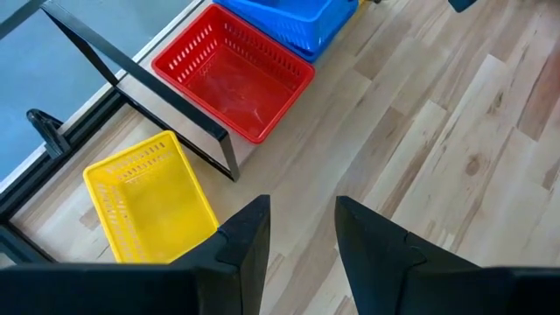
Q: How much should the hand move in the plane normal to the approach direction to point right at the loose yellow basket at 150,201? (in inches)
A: left 7.5 in, then down 5.0 in
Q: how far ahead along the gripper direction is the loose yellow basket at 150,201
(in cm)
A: approx. 24.3 cm
